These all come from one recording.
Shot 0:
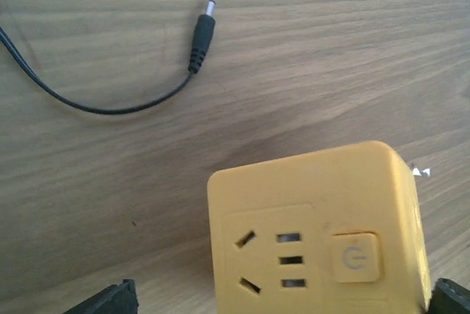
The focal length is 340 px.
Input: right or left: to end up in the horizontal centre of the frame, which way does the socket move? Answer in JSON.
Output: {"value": "left"}
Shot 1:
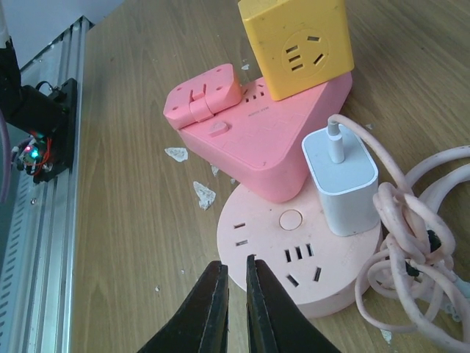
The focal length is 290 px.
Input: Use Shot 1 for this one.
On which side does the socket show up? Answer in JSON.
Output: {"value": "right"}
